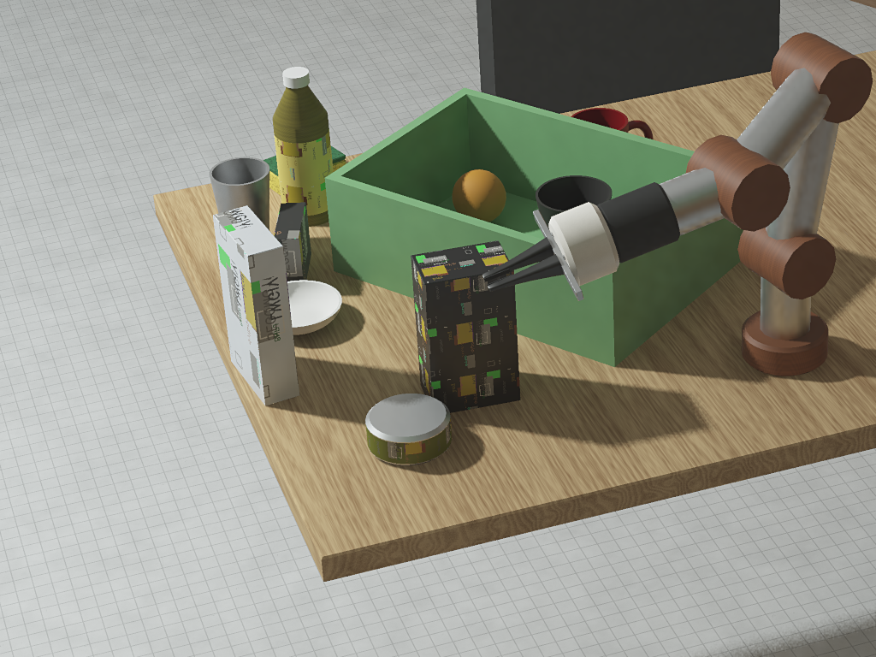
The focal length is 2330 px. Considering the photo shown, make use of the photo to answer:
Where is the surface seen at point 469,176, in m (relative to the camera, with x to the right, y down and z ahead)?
(0.036, -0.175, 2.683)

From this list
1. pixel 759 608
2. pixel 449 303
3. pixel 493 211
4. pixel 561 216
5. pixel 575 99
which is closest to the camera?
pixel 561 216

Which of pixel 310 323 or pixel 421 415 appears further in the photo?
pixel 310 323

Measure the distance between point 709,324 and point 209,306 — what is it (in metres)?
0.55

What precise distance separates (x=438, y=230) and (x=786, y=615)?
105.3 centimetres

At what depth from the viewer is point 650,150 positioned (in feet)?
8.55

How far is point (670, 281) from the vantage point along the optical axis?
2488 mm

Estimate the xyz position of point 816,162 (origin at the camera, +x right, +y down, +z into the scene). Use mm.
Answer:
(374, -164, 2307)

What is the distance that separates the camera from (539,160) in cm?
271.6

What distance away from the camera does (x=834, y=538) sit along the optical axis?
3432 mm

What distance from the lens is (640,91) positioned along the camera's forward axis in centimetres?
413.6

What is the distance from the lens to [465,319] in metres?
2.33

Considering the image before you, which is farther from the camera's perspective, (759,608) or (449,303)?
(759,608)

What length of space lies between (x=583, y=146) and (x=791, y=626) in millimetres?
929

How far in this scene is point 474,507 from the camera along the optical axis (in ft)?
7.37

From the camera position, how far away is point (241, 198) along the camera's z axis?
2.62 m

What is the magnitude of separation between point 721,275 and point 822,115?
362 mm
